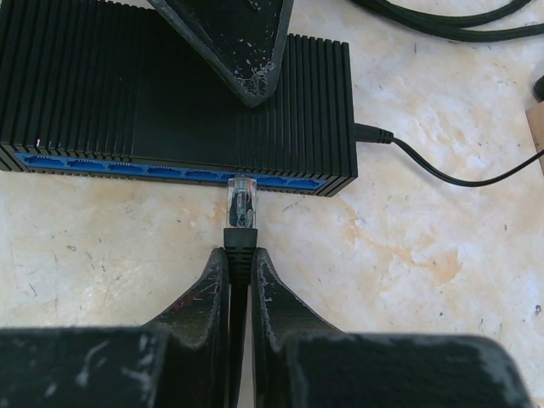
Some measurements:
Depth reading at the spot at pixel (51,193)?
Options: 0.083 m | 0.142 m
0.142 m
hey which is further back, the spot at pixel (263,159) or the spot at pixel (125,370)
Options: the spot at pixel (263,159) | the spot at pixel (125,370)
the spot at pixel (263,159)
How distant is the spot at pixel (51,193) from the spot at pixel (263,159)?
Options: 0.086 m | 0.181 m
0.086 m
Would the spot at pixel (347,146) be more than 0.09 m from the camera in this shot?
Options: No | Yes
Yes
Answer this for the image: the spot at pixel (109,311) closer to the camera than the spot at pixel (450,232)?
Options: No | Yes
Yes
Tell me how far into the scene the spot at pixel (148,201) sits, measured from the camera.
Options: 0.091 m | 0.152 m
0.152 m
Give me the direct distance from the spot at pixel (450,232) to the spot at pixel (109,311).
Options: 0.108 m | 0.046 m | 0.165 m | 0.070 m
0.165 m
